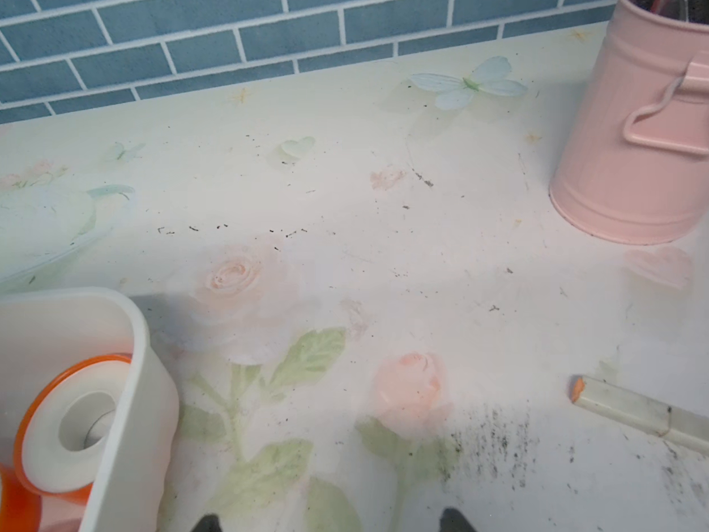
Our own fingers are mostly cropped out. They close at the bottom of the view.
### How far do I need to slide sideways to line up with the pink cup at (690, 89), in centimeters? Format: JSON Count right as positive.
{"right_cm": 17.3}

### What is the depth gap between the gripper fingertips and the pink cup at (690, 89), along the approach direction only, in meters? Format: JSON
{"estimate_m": 0.143}

